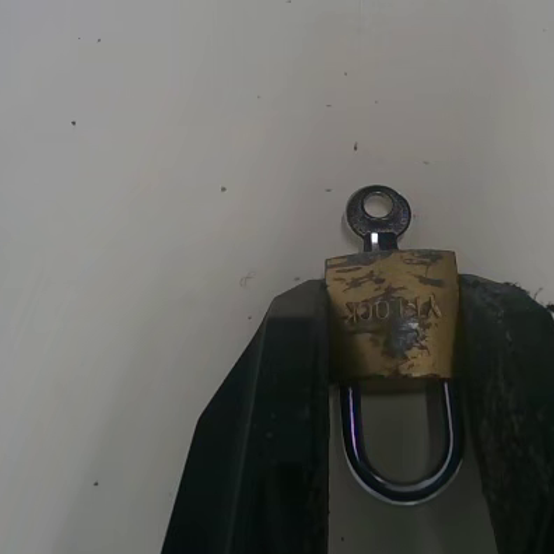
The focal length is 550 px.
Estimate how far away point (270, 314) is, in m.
0.080
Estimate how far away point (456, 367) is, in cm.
8.8
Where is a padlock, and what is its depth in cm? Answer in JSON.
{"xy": [392, 297], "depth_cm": 9.0}
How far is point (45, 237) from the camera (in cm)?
11.2
